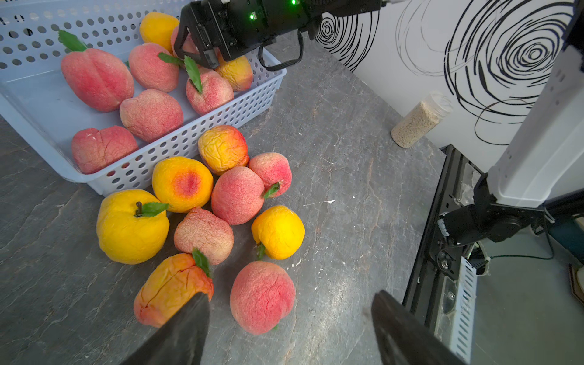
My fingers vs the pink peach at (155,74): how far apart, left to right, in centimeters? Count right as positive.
-20.8
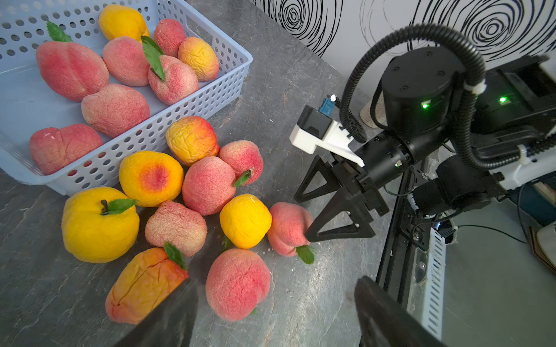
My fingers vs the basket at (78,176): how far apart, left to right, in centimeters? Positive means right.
-20.9
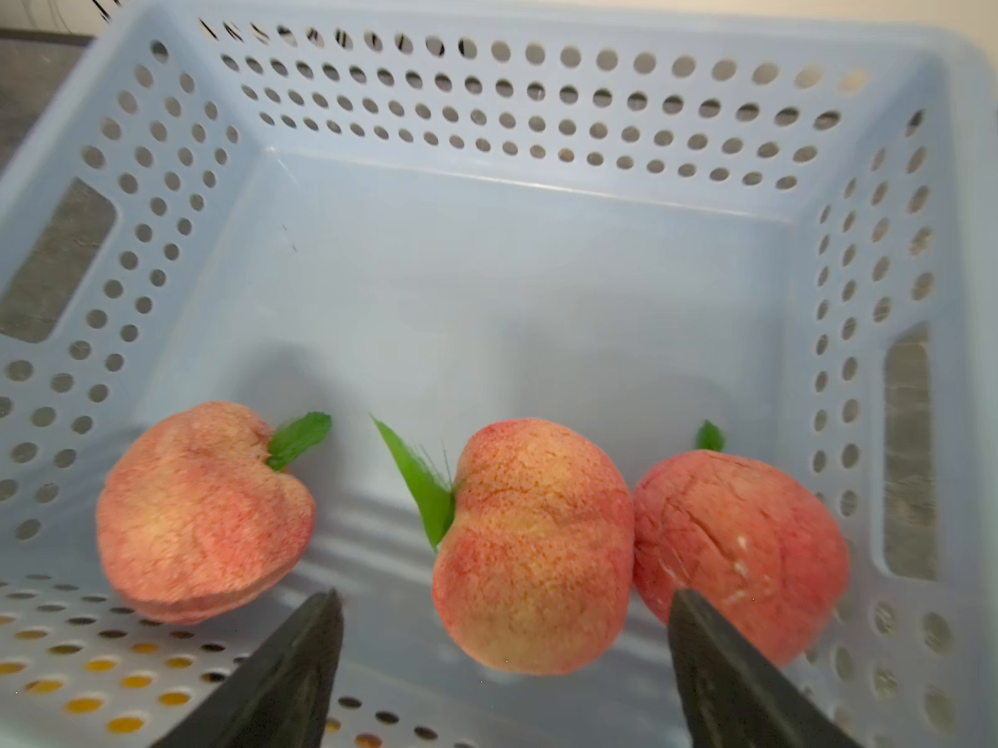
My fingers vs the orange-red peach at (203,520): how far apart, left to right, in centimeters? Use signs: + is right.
-10.1
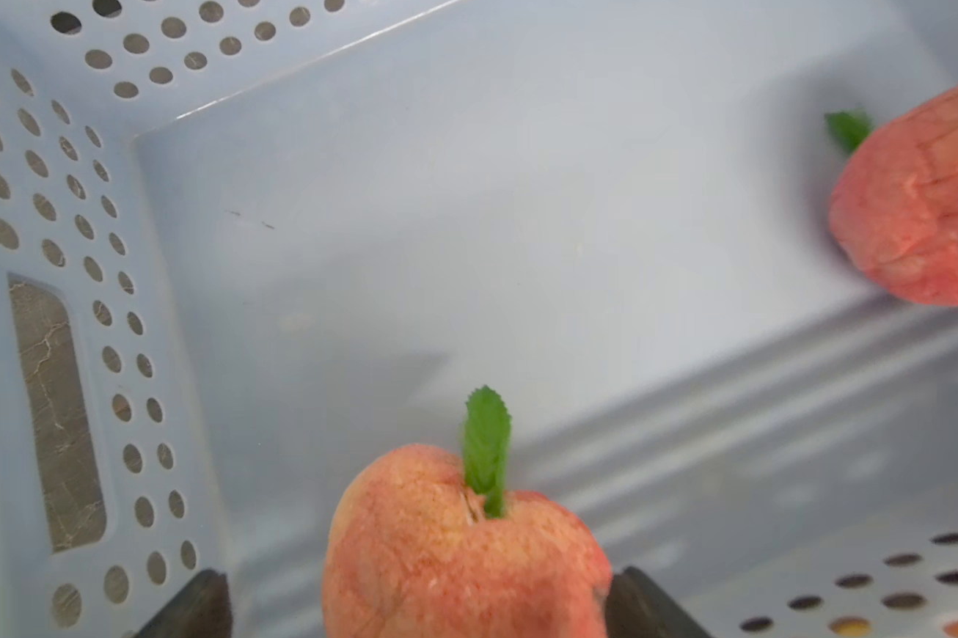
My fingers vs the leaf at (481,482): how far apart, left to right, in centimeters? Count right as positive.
1.5
